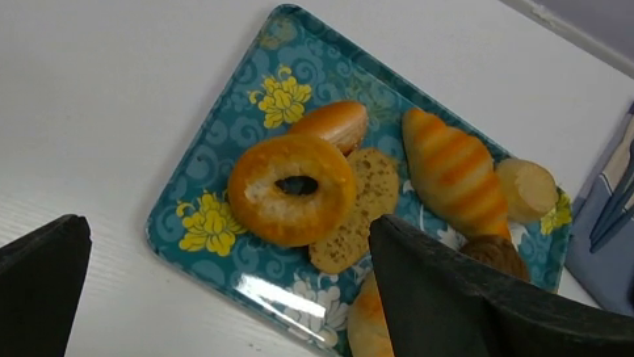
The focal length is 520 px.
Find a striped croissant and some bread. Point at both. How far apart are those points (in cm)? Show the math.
Striped croissant: pixel (457, 184), depth: about 44.9 cm
Bread: pixel (340, 250), depth: about 41.7 cm
Difference in the image plane: about 12.0 cm
Depth difference = 44.9 - 41.7 = 3.2 cm
Total distance = sqrt(difference in the image plane^2 + depth difference^2) = sqrt(12.0^2 + 3.2^2) = 12.4 cm
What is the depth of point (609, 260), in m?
0.539
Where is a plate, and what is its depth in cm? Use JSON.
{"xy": [299, 66], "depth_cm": 47.7}
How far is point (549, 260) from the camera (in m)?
0.515
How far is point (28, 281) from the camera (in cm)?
10.9
